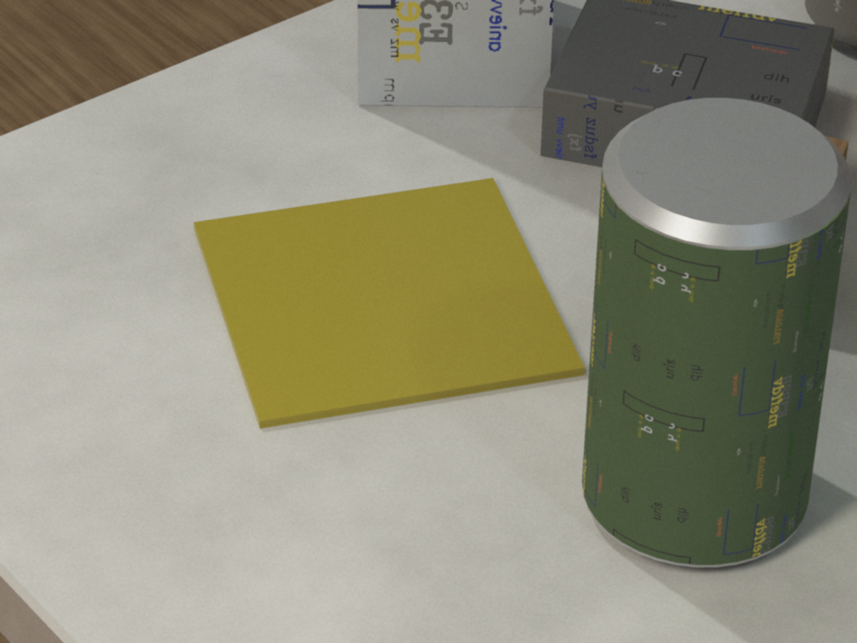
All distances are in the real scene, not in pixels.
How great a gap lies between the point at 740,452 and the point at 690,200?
3.09 inches

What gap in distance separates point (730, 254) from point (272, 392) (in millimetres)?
183

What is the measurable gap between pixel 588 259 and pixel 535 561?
143 mm

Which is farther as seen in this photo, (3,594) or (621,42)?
(621,42)

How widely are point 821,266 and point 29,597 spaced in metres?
0.239

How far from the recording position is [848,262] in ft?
2.901

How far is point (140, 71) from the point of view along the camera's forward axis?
6.971 ft

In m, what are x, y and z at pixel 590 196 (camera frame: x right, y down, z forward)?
(0.055, -0.042, 0.910)

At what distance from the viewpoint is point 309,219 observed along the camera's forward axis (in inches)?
35.17

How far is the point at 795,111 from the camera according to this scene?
901mm

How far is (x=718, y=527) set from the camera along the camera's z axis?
757 mm

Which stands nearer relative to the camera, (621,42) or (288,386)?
(288,386)

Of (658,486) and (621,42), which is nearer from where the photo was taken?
(658,486)

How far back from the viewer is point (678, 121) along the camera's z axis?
73.2 cm

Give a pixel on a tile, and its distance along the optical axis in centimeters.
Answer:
(383, 302), 86.0 centimeters

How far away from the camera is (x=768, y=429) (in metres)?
0.738

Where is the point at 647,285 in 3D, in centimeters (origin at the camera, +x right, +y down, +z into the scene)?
(5.8, -0.9, 71.3)

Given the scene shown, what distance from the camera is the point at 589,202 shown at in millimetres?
908
